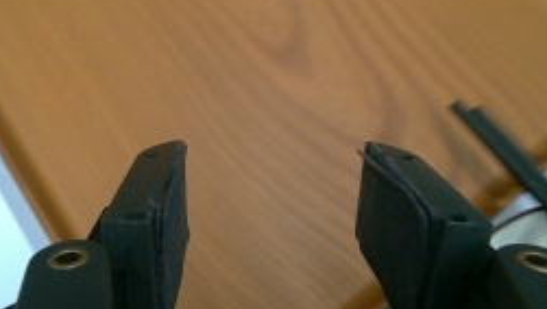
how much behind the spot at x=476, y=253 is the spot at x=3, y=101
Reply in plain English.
The spot at x=3, y=101 is 3.8 inches farther back.

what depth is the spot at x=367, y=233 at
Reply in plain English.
4.0 inches, roughly.

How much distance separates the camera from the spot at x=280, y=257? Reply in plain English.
6.6 inches, roughly.

